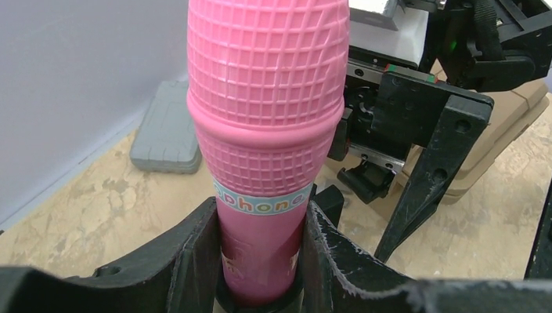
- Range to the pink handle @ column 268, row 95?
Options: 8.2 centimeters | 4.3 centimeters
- 8.2 centimeters
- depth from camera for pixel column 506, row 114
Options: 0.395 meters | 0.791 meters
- 0.395 meters
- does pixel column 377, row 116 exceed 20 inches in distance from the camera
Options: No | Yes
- No
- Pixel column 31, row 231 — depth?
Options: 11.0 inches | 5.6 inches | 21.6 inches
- 21.6 inches
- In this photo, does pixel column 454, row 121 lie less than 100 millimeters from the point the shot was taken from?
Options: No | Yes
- No
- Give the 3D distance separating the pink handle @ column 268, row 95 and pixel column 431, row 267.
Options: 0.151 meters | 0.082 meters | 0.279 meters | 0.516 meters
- 0.516 meters
